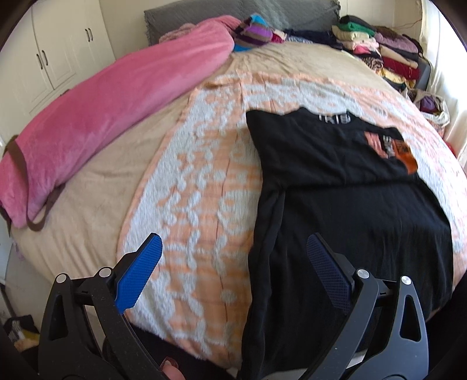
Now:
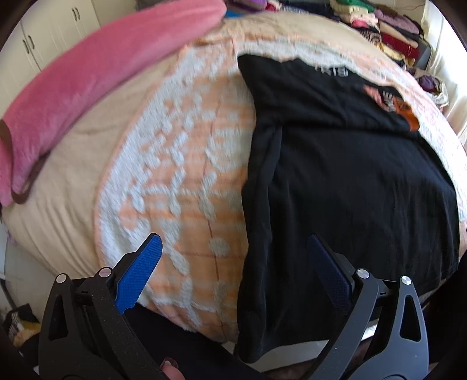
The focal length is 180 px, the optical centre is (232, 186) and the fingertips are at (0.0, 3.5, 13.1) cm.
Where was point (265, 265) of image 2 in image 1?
[265, 313]
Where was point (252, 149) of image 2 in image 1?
[258, 215]
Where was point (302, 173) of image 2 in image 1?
[300, 238]
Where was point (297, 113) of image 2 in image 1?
[299, 178]
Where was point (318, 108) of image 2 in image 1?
[319, 168]
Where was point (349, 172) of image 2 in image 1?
[342, 233]
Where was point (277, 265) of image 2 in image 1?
[274, 312]
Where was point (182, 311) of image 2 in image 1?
[196, 343]
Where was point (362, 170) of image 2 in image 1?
[355, 229]
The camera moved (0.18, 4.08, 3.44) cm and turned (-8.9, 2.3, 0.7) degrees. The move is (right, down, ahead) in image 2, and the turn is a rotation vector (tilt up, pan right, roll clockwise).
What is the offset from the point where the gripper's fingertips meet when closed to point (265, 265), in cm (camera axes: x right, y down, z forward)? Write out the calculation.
Match in image 1: (265, 313)
Lens distortion: too large to triangulate
Depth by eye ≈ 12.9 cm
Right of the camera ≈ 2.5 cm
Down from the camera ≈ 6.2 cm
Offset = (right, down, depth) − fingertips = (2.5, 6.2, 12.9) − (0.0, 3.5, 13.1) = (2.5, 2.7, -0.2) cm
Would the fingertips close on that exact spot? no
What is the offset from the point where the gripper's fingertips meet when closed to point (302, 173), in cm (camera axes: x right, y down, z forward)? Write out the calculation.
Match in image 1: (300, 238)
Lens distortion: too large to triangulate
Depth by eye ≈ 16.4 cm
Right of the camera ≈ 6.7 cm
Down from the camera ≈ -1.2 cm
Offset = (right, down, depth) − fingertips = (6.7, -1.2, 16.4) − (0.0, 3.5, 13.1) = (6.7, -4.7, 3.3) cm
Would the fingertips close on that exact spot? no
